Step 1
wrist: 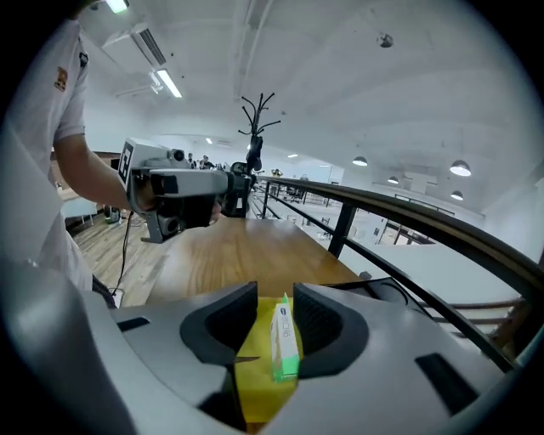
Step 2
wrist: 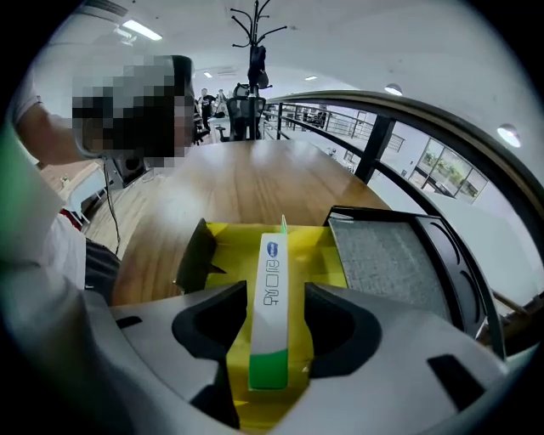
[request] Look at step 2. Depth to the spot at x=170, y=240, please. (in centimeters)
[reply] 18.5 centimetres.
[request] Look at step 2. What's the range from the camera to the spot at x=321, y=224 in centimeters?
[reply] 22.0 centimetres.
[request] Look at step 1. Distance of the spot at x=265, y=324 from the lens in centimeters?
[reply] 19.8 centimetres.
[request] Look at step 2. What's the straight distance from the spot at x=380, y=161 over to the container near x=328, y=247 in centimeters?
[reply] 42.9 centimetres.
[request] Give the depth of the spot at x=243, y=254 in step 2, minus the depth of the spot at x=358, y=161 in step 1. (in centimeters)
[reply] -427.0 centimetres.
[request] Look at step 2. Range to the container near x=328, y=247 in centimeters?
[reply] 17.6 centimetres.
